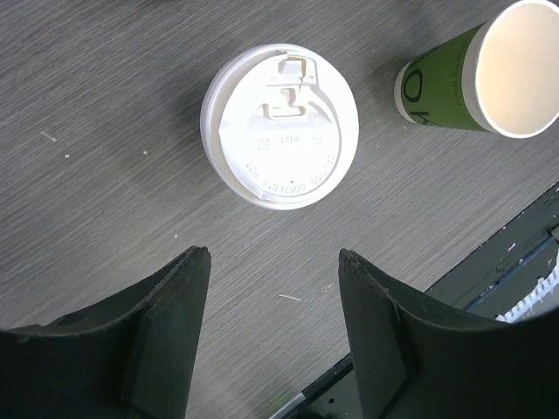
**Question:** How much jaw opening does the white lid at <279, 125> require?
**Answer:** Looks like 3.5 inches.

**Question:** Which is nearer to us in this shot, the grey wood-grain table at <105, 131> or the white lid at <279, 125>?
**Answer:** That would be the white lid.

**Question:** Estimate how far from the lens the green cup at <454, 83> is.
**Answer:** The depth is 9.3 inches.

